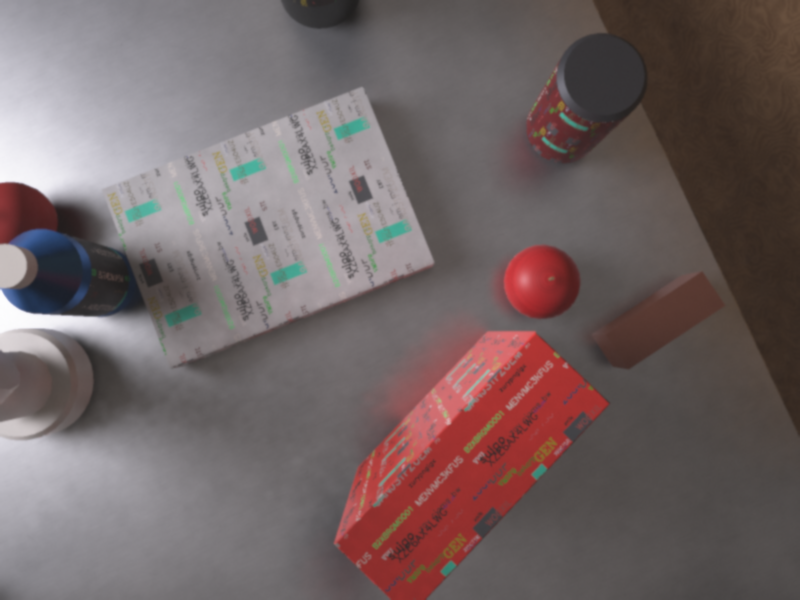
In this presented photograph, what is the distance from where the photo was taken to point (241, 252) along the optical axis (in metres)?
0.547

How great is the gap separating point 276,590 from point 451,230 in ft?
1.161

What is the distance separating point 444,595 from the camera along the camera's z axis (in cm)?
56.2

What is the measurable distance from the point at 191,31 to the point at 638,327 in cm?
47.6

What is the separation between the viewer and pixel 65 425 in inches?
21.82

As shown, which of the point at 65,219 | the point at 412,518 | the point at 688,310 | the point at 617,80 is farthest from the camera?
the point at 65,219

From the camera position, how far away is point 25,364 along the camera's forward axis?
0.511 m

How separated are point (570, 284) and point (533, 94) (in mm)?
186

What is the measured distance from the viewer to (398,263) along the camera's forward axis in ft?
1.793

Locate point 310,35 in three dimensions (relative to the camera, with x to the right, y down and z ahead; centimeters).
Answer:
(-8.2, -24.2, 58.7)

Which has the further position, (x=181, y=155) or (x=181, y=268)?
(x=181, y=155)

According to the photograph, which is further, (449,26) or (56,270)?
(449,26)

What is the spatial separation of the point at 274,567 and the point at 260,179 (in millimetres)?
339

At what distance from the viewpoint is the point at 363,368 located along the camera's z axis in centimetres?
57.2

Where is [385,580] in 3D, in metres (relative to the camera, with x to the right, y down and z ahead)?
(-0.008, 0.158, 0.361)

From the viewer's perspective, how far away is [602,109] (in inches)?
18.07

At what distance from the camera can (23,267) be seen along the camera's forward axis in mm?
436
